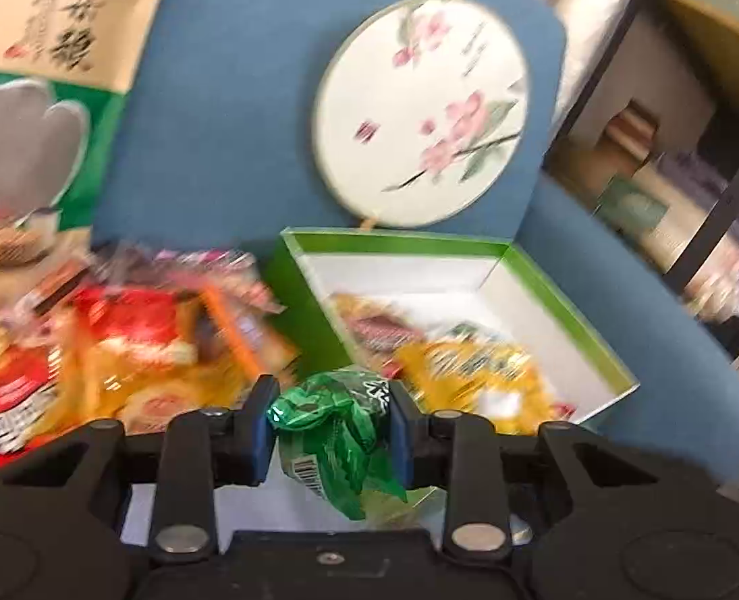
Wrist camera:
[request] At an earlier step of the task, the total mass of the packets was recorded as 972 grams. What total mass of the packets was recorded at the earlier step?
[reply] The recorded total mass of the packets was 972 grams.
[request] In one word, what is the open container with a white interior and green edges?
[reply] Box
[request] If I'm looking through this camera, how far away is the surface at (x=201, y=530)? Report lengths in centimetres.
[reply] 6.1 centimetres
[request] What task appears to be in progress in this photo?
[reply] The gripper appears to be moving wrapped snacks between a pile and an open box.
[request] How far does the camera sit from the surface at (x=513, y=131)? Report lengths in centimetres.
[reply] 43.3 centimetres
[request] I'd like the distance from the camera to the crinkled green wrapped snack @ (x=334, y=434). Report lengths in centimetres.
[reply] 12.9 centimetres
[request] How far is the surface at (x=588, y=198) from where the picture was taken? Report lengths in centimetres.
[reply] 62.6 centimetres
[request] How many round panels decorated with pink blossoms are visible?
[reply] There is one round panel decorated with pink blossoms.
